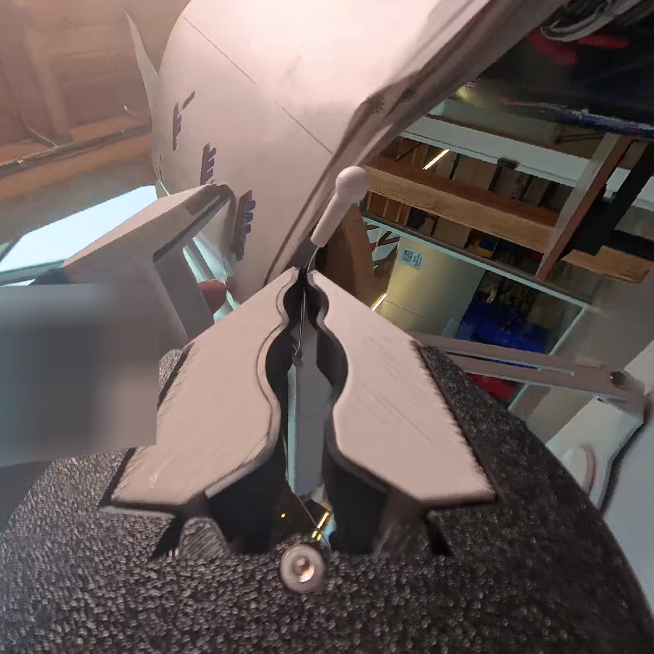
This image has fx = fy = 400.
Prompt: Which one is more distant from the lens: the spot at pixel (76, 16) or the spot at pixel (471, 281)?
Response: The spot at pixel (471, 281) is farther.

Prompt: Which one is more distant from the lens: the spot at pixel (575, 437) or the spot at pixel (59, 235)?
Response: The spot at pixel (59, 235) is farther.

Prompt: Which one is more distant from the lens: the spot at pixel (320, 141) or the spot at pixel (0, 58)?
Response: The spot at pixel (0, 58) is farther.

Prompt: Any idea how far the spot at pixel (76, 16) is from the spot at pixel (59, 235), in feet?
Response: 7.1 feet

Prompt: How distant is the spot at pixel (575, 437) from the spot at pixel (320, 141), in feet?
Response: About 0.9 feet, straight-line.

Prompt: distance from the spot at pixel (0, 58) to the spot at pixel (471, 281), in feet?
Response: About 13.2 feet.

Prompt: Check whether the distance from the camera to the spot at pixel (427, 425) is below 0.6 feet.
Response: yes

